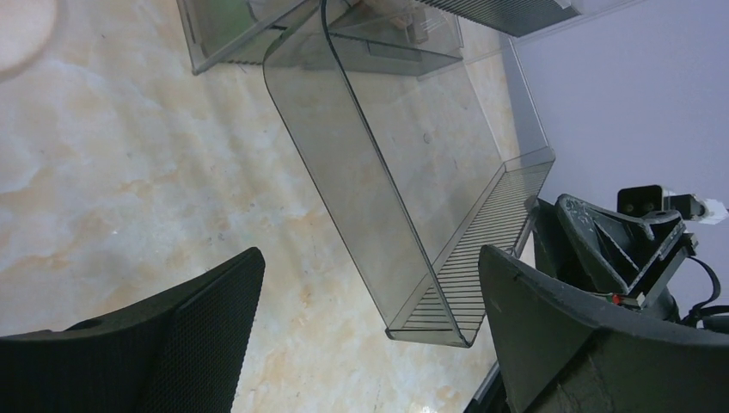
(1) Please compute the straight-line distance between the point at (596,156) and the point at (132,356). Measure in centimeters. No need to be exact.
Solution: 73 centimeters.
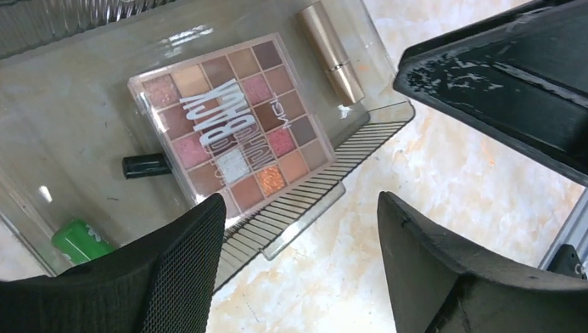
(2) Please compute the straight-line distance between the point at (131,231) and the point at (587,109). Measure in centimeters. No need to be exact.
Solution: 23 centimeters.
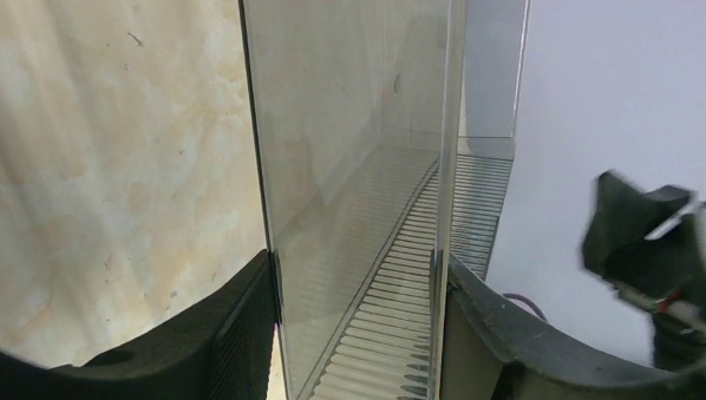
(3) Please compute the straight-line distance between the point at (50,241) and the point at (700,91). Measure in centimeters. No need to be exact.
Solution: 70 centimeters.
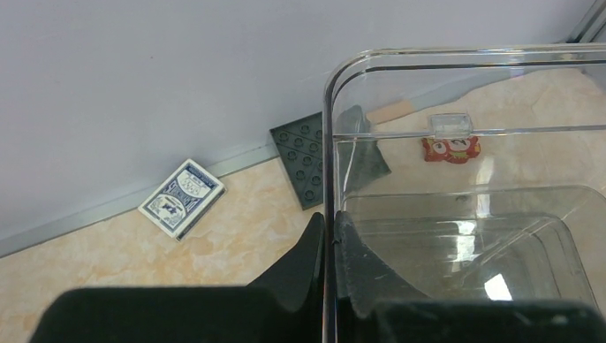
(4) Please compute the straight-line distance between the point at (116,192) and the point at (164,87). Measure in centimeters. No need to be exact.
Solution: 19 centimeters.
